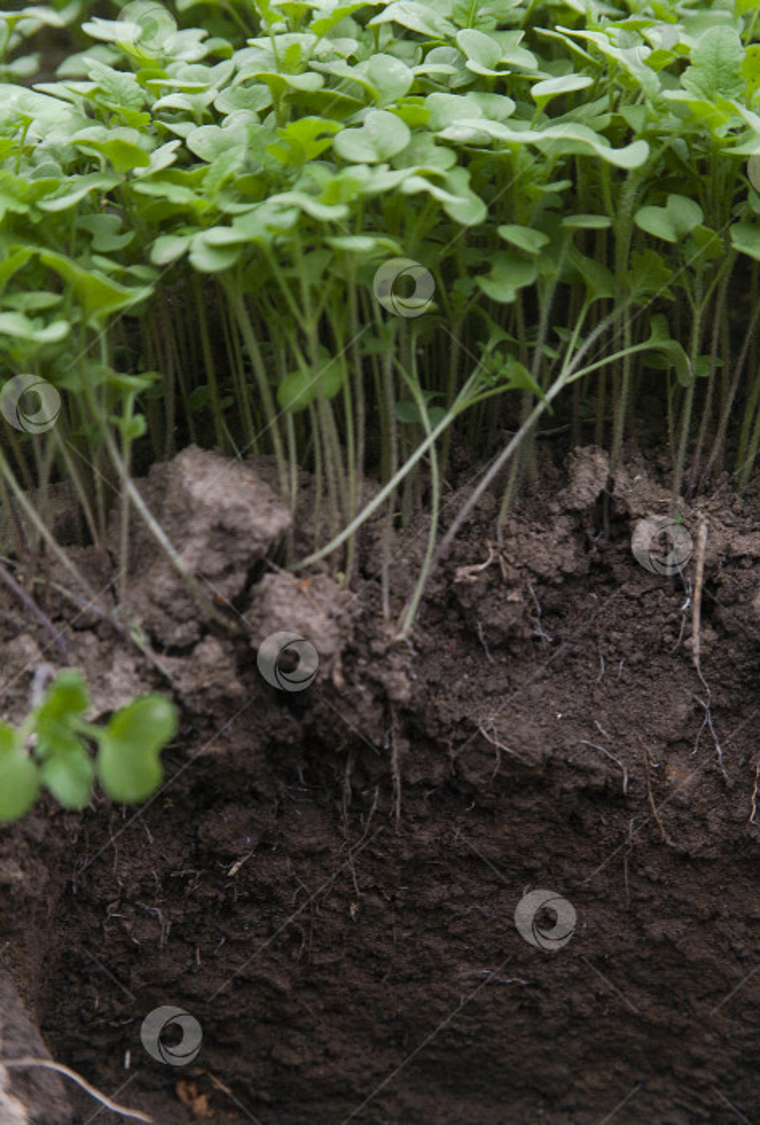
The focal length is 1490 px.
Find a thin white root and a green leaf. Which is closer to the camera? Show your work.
Thin white root: at (698, 593), depth ~ 31.6 cm
Green leaf: at (93, 288), depth ~ 26.0 cm
Compare the depths: 26.0 < 31.6
Closer: green leaf
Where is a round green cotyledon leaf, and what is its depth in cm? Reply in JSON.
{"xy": [135, 748], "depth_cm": 23.4}
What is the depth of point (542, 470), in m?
0.328
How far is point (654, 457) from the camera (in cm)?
33.4
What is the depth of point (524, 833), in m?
0.317
